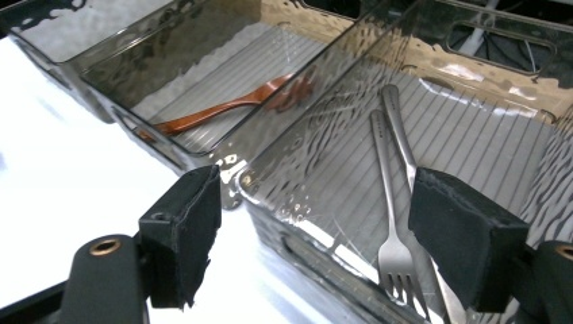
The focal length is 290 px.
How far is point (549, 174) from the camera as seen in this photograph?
209 mm

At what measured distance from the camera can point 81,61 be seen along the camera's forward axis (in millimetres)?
255

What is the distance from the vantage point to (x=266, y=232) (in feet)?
0.613

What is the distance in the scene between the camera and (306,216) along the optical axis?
0.229m

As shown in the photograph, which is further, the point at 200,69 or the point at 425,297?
the point at 200,69

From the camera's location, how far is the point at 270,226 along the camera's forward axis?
17.0 centimetres

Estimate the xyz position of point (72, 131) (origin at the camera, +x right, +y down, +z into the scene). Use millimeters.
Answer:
(-227, -33, 310)

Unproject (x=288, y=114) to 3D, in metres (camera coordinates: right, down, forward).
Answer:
(0.002, -0.038, 0.229)

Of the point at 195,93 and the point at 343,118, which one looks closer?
the point at 343,118

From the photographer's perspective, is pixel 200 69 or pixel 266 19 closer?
pixel 200 69

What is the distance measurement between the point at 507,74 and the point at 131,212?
0.355 metres

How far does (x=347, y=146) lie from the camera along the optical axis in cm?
26.6

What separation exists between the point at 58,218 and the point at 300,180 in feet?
0.690

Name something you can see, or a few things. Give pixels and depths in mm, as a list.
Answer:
- fork (391, 203): 227 mm

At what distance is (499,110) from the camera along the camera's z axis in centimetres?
27.7

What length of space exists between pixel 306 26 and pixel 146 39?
19.0 cm

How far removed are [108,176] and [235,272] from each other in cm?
15.7

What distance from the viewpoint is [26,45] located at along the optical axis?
0.284m
